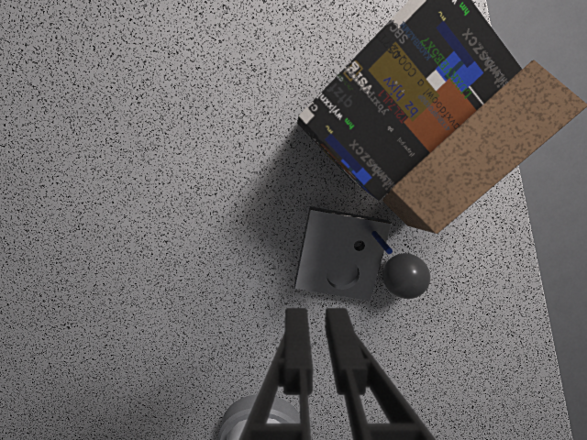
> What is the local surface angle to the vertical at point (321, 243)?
Roughly 90°
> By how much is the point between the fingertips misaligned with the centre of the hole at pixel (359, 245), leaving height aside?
Roughly 5.7cm
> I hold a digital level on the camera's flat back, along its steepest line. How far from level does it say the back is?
Roughly 15°
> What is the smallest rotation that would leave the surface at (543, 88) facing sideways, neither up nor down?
Roughly 70°
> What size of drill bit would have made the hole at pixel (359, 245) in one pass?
Roughly 1.0cm
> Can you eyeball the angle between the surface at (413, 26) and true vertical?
Roughly 90°
